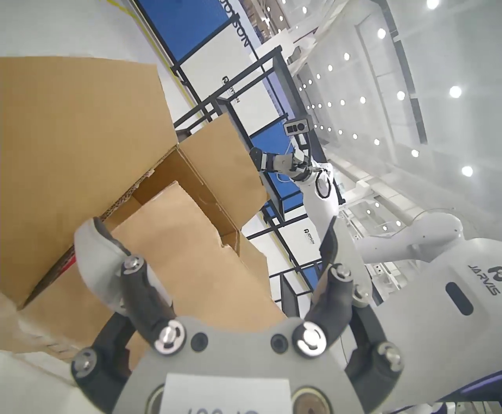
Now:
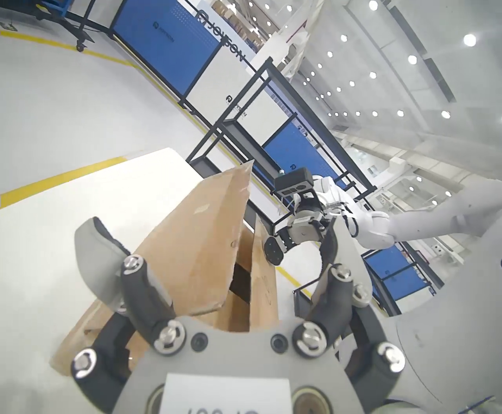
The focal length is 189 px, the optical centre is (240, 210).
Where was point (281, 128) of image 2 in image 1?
[269, 124]
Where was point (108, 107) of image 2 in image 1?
[91, 50]
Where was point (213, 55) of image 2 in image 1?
[219, 30]
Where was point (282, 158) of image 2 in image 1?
hidden
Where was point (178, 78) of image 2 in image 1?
[177, 42]
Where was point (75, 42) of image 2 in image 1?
out of view
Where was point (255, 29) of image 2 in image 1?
[267, 19]
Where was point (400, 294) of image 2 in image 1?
hidden
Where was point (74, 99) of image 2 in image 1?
[56, 31]
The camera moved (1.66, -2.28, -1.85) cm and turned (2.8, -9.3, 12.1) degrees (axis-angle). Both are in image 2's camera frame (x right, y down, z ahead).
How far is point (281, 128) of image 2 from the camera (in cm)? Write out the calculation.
Same point in image 1: (269, 124)
Lens distortion: small
Without the rotation = (269, 124) rotated by (-2.8, 9.3, -12.1) degrees = (282, 125)
Parallax in y = 125 − 128 = -3 px, too small to triangulate
Estimated depth ≈ 274.1 cm
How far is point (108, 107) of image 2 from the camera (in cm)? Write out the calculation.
Same point in image 1: (91, 50)
Lens distortion: too large to triangulate
Estimated depth ≈ 160.2 cm
